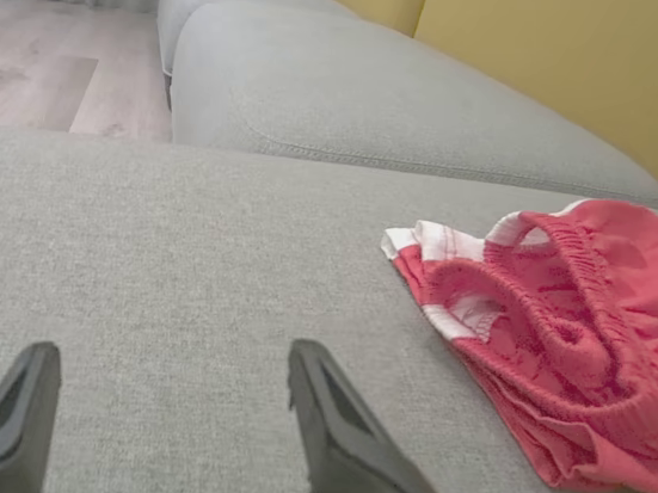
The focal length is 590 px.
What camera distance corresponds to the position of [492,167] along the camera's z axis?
722 mm

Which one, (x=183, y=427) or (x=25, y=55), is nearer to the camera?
(x=183, y=427)

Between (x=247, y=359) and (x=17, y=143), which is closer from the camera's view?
(x=247, y=359)

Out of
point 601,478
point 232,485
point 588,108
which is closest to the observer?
point 232,485

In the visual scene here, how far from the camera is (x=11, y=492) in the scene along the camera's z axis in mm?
67

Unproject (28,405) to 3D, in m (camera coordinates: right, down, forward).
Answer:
(-0.043, 0.023, 0.077)

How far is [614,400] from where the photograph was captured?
0.223m

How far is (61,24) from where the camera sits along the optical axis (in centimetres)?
265.5

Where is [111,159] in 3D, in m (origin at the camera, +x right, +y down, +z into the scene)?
(-0.139, -0.058, 0.367)

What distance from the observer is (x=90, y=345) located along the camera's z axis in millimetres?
201

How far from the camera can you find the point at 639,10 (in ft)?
3.295

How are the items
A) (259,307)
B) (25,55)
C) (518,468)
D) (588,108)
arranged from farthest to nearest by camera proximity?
(25,55)
(588,108)
(259,307)
(518,468)

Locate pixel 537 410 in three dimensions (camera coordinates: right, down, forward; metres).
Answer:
(0.071, 0.057, 0.220)

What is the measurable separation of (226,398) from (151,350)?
3.5 cm

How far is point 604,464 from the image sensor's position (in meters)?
0.194

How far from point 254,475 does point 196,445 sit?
2.1cm

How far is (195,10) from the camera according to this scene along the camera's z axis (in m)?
1.590

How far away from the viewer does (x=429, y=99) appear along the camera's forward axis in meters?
0.820

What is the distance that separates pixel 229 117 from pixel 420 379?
0.555m

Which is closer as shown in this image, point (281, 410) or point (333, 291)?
point (281, 410)

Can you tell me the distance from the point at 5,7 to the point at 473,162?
291.4cm

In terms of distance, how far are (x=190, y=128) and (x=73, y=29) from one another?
2.092 metres

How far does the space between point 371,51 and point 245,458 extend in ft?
3.204
